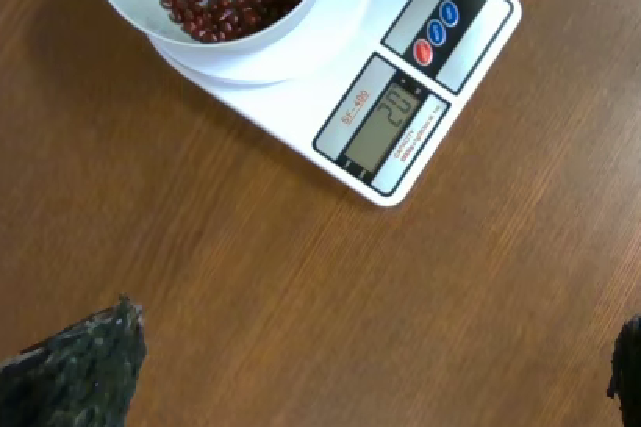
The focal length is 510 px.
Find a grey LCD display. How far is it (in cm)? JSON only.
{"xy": [394, 108], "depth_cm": 30.1}
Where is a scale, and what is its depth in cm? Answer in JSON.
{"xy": [402, 35], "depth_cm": 30.3}
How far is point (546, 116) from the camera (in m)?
0.319
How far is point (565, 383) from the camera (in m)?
0.302
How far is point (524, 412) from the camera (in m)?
0.300
